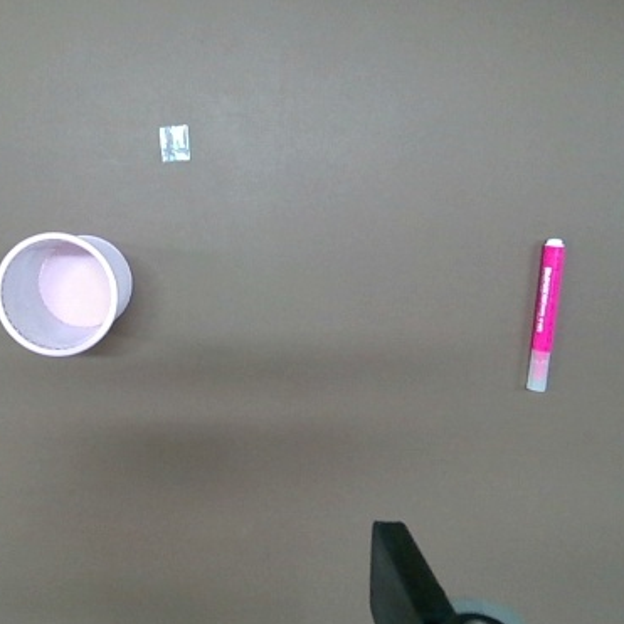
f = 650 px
> Suppose two copies of the small scrap located at (172, 142) slid sideways at the same speed in opposite directions. Which way, right or left, is the one that exits the photo first going?
A) left B) right
A) left
> If the small scrap located at (172, 142) and the pink cup located at (63, 295) traded places, would the small scrap located at (172, 142) then be on the right or left of the pink cup located at (63, 295) in the photo?
A) left B) right
A) left
> Imagine arms parked at each side of the frame. Which arm, left or right, would need to stretch less to reach the pink cup located at (63, 295)?
A) right B) left
B) left
